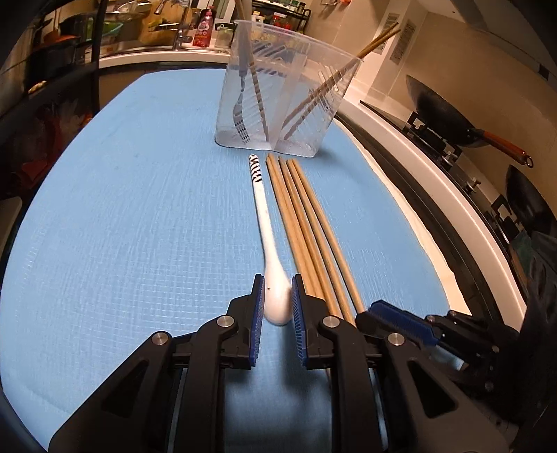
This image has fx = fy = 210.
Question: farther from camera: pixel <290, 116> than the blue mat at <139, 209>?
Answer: Yes.

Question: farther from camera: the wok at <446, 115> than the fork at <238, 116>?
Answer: Yes.

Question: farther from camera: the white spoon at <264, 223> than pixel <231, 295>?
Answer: Yes.

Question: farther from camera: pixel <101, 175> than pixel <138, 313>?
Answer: Yes.

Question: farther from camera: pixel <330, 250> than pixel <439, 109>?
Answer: No.

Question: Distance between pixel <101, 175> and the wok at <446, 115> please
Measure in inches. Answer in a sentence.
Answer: As the crow flies, pixel <101, 175> to the wok at <446, 115> is 27.9 inches.

